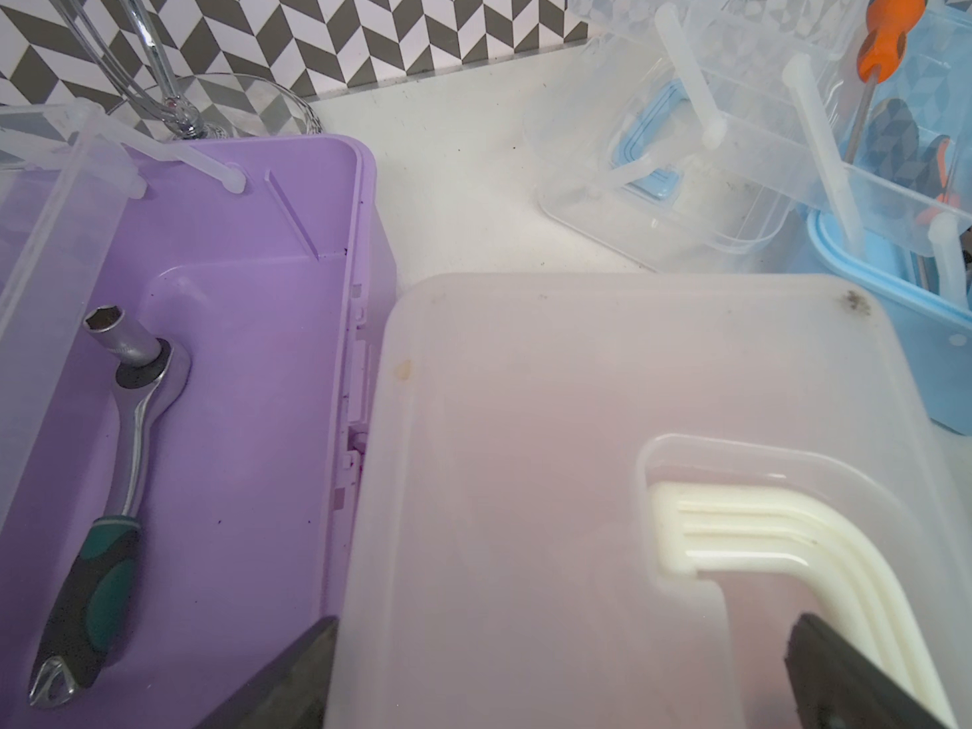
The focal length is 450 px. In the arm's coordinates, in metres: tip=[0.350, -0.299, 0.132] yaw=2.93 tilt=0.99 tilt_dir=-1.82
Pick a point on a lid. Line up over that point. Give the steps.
Lid: at (570, 396)
Spot straight below the gripper: (518, 628)
Offset right in the image ≈ 0.009 m
Offset up in the image ≈ 0.051 m
Image right, in the arm's axes = (cos(yaw), sin(yaw)) = (cos(2.93), sin(2.93)) = (-0.978, 0.210)
Image up, in the arm's axes = (-sin(yaw), cos(yaw)) = (-0.210, -0.978)
Move = offset right × image right + offset up × image up = 0.009 × (-0.978, 0.210) + 0.051 × (-0.210, -0.978) = (-0.020, -0.048) m
Target = tip + move = (0.350, -0.299) + (-0.020, -0.048) = (0.330, -0.347) m
Length of the move = √((-0.020)² + (-0.048)²) = 0.052 m
Lined up before moving (within 0.02 m)? 0.052 ≥ 0.02, so no
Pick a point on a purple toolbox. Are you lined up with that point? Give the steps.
Purple toolbox: at (259, 274)
Spot straight below the gripper: (518, 628)
Offset right in the image ≈ -0.163 m
Offset up in the image ≈ 0.179 m
Image right, in the arm's axes = (cos(yaw), sin(yaw)) = (cos(2.93), sin(2.93)) = (-0.978, 0.210)
Image up, in the arm's axes = (-sin(yaw), cos(yaw)) = (-0.210, -0.978)
Move = offset right × image right + offset up × image up = -0.163 × (-0.978, 0.210) + 0.179 × (-0.210, -0.978) = (0.122, -0.209) m
Target = tip + move = (0.350, -0.299) + (0.122, -0.209) = (0.472, -0.508) m
Length of the move = √(0.122² + (-0.209)²) = 0.242 m
Lined up (within 0.02 m)? 0.242 ≥ 0.02, so no
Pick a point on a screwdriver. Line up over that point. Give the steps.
Screwdriver: at (884, 36)
Spot straight below the gripper: (518, 628)
Offset right in the image ≈ 0.191 m
Offset up in the image ≈ 0.266 m
Image right, in the arm's axes = (cos(yaw), sin(yaw)) = (cos(2.93), sin(2.93)) = (-0.978, 0.210)
Image up, in the arm's axes = (-sin(yaw), cos(yaw)) = (-0.210, -0.978)
Move = offset right × image right + offset up × image up = 0.191 × (-0.978, 0.210) + 0.266 × (-0.210, -0.978) = (-0.243, -0.220) m
Target = tip + move = (0.350, -0.299) + (-0.243, -0.220) = (0.107, -0.519) m
Length of the move = √((-0.243)² + (-0.220)²) = 0.328 m
Lined up before moving (within 0.02 m)? 0.328 ≥ 0.02, so no
